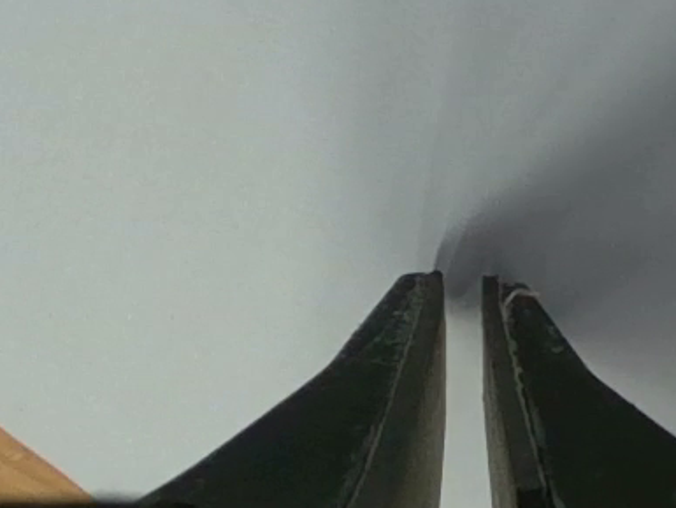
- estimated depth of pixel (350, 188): 153 millimeters
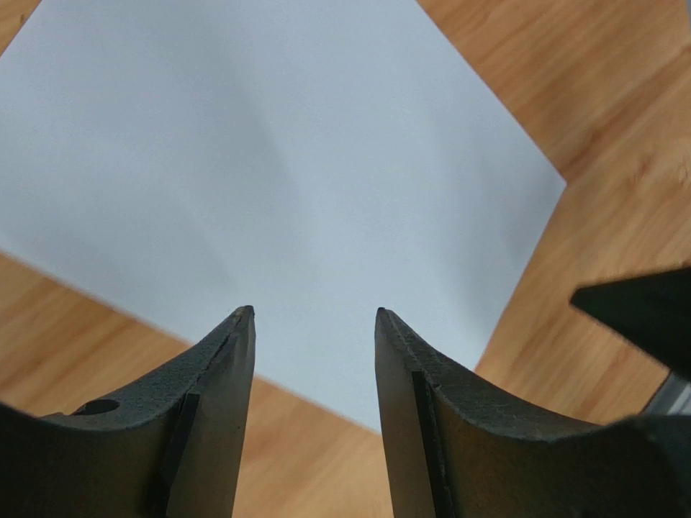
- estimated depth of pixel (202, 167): 203 millimeters
